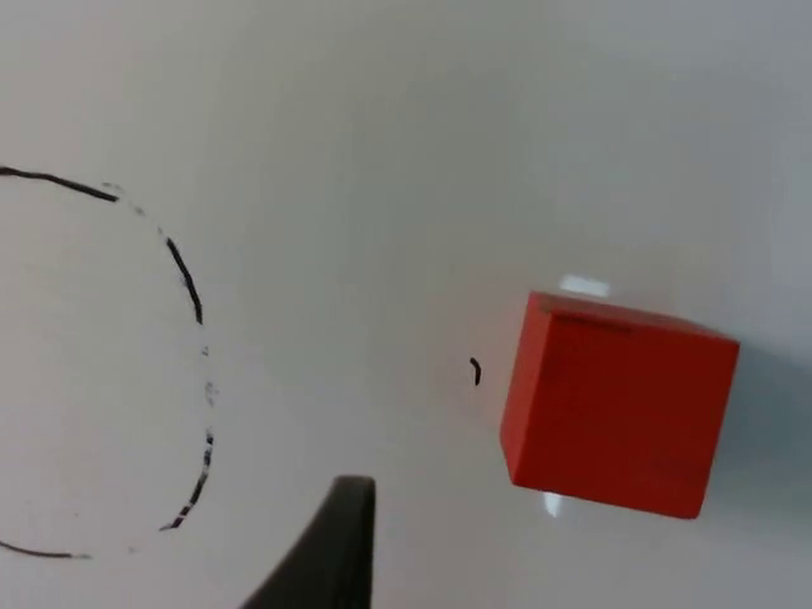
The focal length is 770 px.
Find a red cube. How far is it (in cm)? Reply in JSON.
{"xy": [618, 402], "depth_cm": 19.8}
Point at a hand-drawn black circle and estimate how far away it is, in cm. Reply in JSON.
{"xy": [185, 279], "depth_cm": 25.7}
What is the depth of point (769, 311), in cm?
24.6
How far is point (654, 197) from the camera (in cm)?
24.5
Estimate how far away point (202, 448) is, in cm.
26.2
